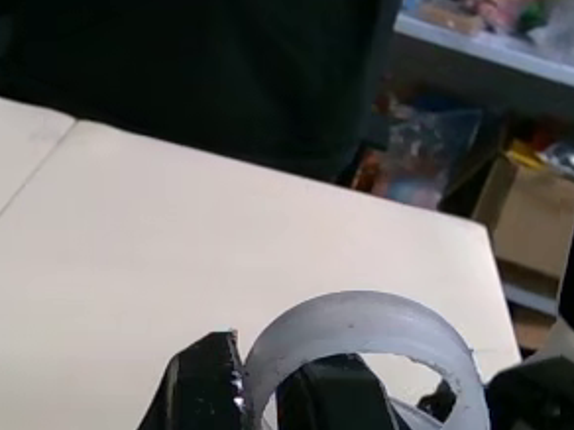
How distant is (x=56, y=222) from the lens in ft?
1.811

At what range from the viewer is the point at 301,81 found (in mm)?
826

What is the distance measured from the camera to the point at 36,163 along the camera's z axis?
62.4 cm

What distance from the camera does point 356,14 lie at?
2.724ft

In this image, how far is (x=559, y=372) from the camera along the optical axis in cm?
18.1

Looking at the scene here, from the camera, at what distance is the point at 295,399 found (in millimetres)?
81

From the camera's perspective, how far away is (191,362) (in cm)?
8.1

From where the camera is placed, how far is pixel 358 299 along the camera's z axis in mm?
98

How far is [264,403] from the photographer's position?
0.086 meters
